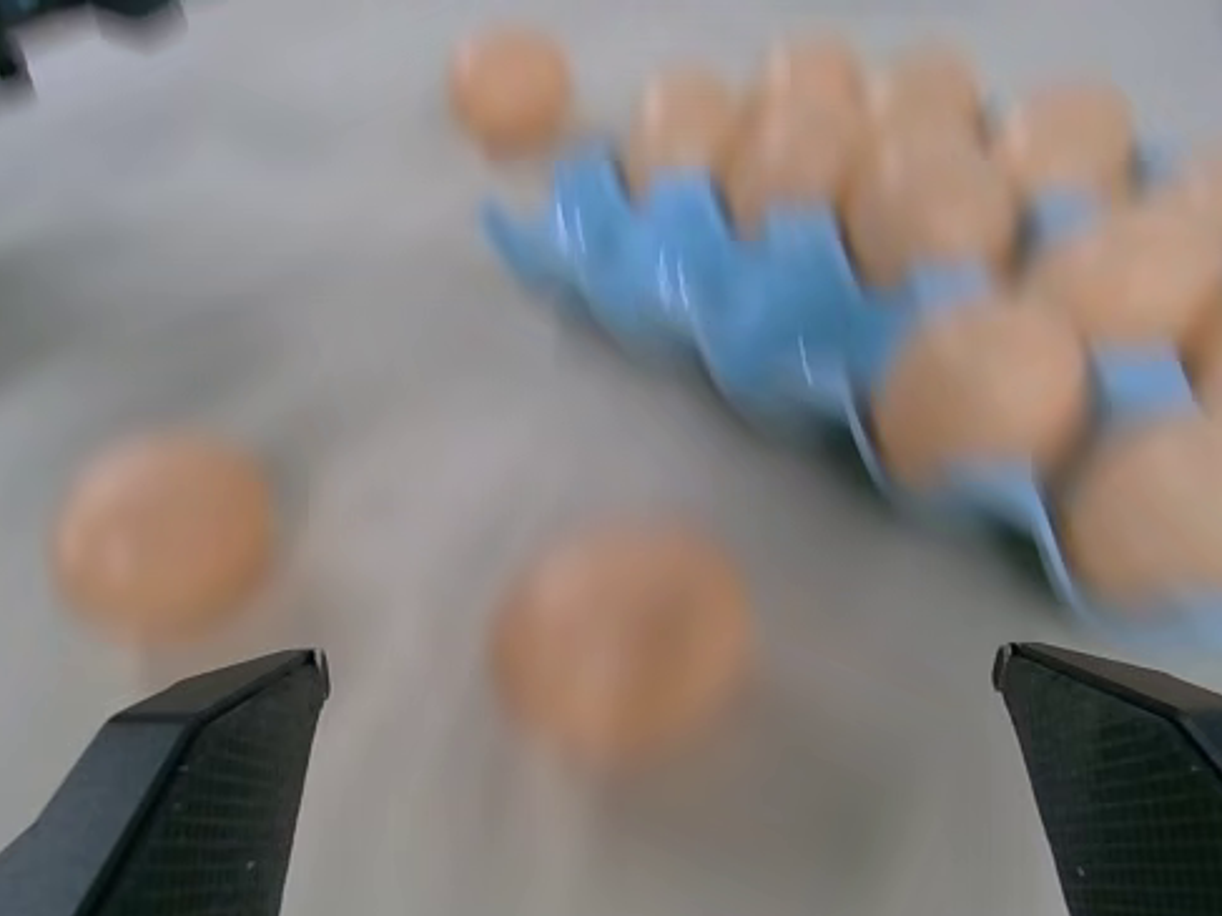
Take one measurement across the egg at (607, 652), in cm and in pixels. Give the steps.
Real span ≈ 4.9 cm
Endpoints: (504, 704), (744, 584)
Span in pixels = √((744 - 504)² + (704 - 584)²) = 268 px
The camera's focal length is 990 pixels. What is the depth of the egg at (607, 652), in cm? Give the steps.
Distance = focal length × real span / span in pixels = 990 × 4.9 / 268 = 18.1 cm
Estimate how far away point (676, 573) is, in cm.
17.5
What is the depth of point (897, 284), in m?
0.235
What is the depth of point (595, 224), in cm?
27.8
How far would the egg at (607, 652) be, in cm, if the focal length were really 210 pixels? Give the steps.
Distance = focal length × real span / span in pixels = 210 × 4.9 / 268 = 3.8 cm
